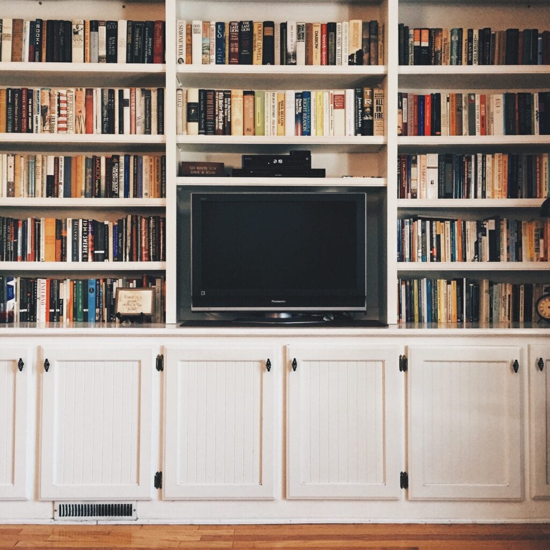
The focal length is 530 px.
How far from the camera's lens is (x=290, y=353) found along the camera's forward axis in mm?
2225

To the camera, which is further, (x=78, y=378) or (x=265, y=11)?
(x=265, y=11)

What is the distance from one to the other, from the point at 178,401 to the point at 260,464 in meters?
0.43

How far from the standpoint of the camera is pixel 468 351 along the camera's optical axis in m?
2.23

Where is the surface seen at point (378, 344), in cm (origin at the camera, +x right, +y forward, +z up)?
(43, 224, -29)

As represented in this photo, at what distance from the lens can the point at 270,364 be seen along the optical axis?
7.28 ft

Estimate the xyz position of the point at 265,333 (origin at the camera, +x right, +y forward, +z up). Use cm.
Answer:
(-4, 224, -25)

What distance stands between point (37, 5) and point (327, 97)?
1.52 meters

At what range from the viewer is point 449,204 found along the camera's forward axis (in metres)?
2.48

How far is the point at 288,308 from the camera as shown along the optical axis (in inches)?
97.0

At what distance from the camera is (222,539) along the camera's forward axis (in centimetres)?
212

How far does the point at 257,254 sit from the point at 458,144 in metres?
1.06

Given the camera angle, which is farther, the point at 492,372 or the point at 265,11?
the point at 265,11

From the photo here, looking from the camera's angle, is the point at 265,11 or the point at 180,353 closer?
the point at 180,353

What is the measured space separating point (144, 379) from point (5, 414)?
597 millimetres

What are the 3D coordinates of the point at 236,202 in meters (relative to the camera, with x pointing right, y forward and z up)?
(-0.18, 2.48, 0.34)

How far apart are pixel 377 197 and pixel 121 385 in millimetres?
1512

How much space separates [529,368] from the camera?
88.0 inches

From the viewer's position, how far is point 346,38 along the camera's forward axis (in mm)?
2490

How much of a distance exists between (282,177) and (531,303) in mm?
1331

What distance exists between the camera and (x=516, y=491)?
222 cm
